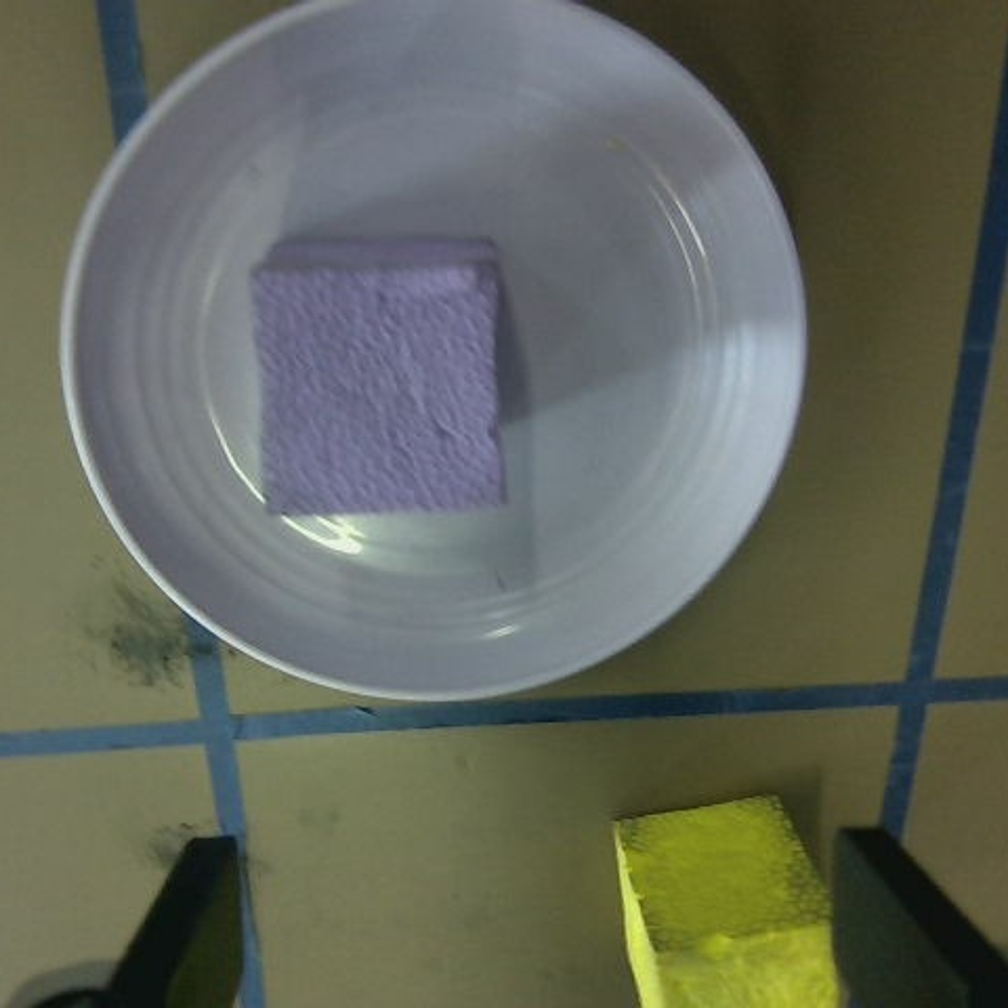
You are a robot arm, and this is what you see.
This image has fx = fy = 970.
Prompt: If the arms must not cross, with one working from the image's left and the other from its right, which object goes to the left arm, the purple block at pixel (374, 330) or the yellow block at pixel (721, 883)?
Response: The purple block.

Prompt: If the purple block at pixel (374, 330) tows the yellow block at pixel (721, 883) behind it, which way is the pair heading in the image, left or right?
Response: Left.

